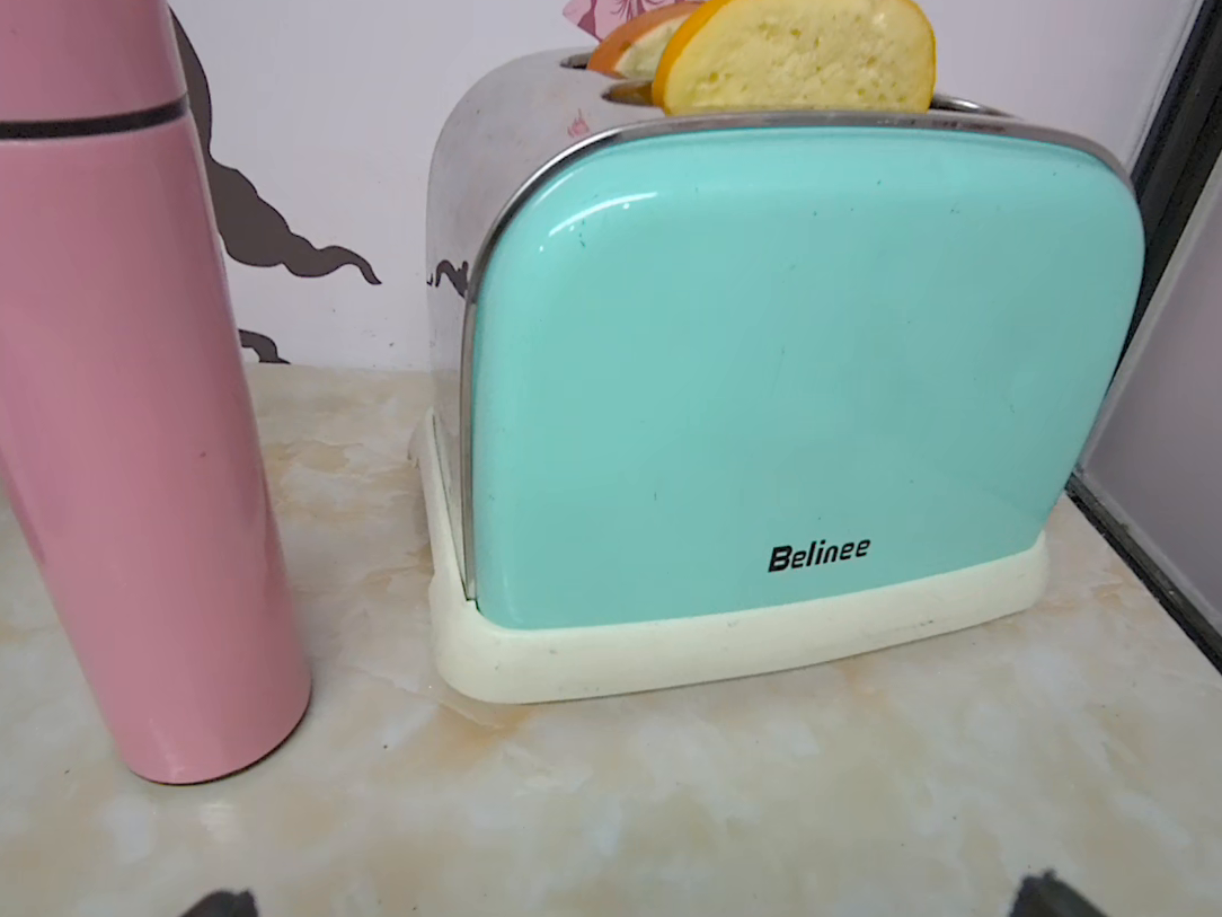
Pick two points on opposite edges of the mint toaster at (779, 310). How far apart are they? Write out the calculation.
True size ≈ 18.1 cm
Opposite edges: (758, 671), (792, 113)
Size in the image = √((792 - 758)² + (671 - 113)²) = 559 px
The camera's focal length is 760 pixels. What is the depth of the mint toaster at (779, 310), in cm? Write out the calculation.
Depth = focal length × true size / size in the image = 760 × 18.1 / 559 = 24.6 cm
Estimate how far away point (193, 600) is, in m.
0.224
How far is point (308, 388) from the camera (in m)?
0.521
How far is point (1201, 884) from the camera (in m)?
0.278
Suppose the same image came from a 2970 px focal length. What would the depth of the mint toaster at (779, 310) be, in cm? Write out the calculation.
Depth = focal length × true size / size in the image = 2970 × 18.1 / 559 = 96.2 cm
